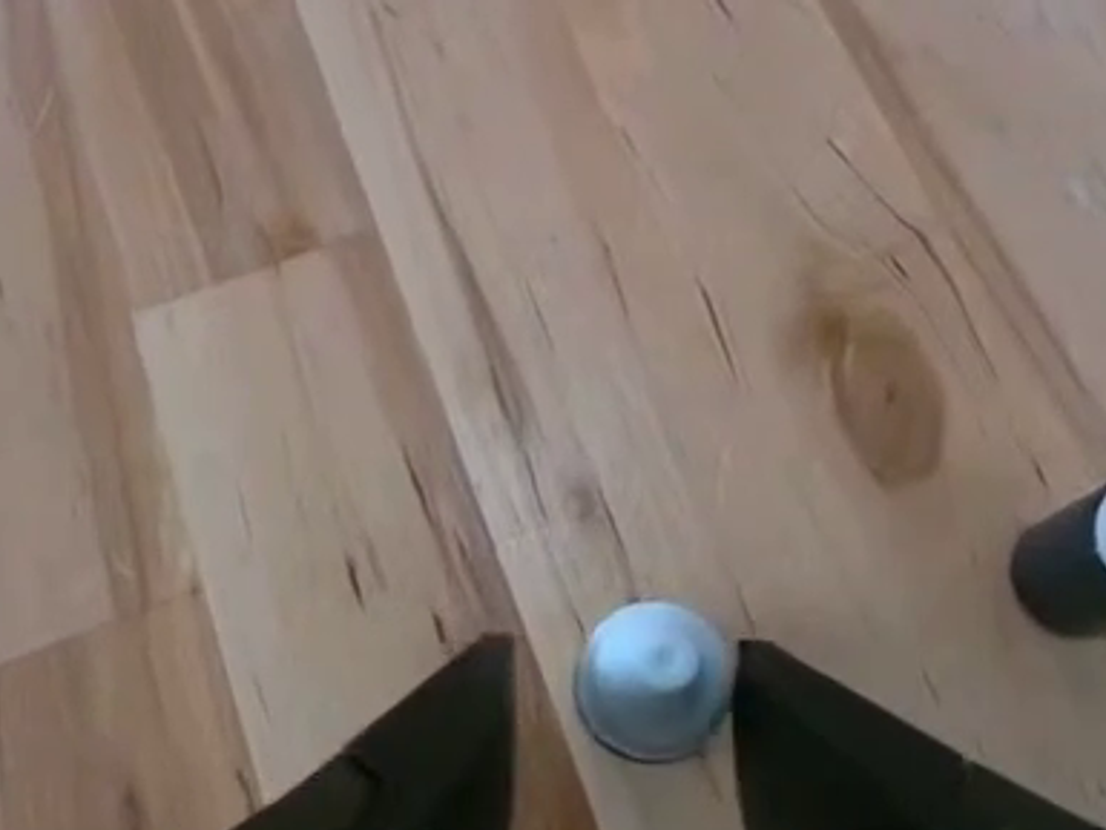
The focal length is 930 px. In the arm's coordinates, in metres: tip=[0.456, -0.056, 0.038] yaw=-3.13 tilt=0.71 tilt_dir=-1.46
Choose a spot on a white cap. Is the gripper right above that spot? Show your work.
White cap: at (653, 679)
Going straight down, the gripper lands at: (642, 686)
Error right in the picture ≈ 0.001 m
Error up in the picture ≈ -0.002 m
Picture right, in the arm's axes = (cos(yaw), sin(yaw)) = (cos(-3.13), sin(-3.13)) = (-1.000, -0.012)
Picture up, in the arm's axes = (-sin(yaw), cos(yaw)) = (0.012, -1.000)
Move = error right × picture right + error up × picture up = 0.001 × (-1.000, -0.012) + (-0.002) × (0.012, -1.000) = (-0.001, 0.002) m
Goal = tip + move = (0.456, -0.056) + (-0.001, 0.002) = (0.455, -0.054) m
Length of the move = √((-0.001)² + 0.002²) = 0.002 m
Lined up (within 0.02 m)? 0.002 < 0.02, so yes
